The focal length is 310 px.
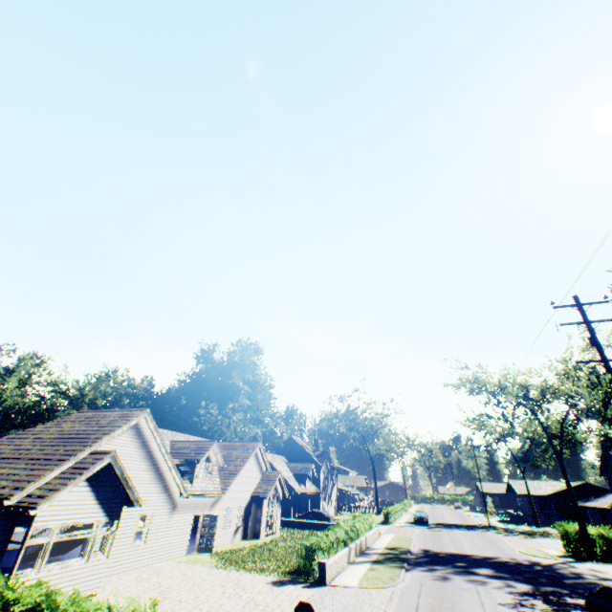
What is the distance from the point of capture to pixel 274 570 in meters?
17.4

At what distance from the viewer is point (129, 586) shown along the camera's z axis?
45.7 feet

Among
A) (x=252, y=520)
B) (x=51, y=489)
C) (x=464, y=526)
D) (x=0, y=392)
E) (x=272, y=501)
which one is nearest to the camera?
(x=51, y=489)

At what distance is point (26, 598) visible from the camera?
7395 mm

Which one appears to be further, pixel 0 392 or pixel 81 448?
pixel 0 392

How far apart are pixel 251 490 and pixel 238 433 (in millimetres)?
49651

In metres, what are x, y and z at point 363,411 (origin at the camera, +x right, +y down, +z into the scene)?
(11.23, 20.51, 59.41)

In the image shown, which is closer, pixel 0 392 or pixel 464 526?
pixel 464 526

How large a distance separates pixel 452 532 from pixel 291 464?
71.4 feet

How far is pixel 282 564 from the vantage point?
1870cm

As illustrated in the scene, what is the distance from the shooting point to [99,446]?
50.1ft

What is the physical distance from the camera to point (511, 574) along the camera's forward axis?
19.2 meters

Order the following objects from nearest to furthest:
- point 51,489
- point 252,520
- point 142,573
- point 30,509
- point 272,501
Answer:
point 30,509
point 51,489
point 142,573
point 252,520
point 272,501

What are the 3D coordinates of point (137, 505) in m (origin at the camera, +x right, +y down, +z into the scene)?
(-8.48, 10.02, 15.38)

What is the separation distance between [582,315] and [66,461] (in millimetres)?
23562

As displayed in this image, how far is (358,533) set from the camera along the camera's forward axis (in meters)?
25.9

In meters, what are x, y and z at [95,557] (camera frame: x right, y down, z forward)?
(-9.84, 11.72, 14.28)

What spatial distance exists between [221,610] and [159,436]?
9.72 meters

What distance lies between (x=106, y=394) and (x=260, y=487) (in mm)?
57494

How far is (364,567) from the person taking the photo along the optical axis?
738 inches

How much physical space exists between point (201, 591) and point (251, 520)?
50.1 feet

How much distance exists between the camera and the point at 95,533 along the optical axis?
13820 millimetres

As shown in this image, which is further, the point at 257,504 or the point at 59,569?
the point at 257,504
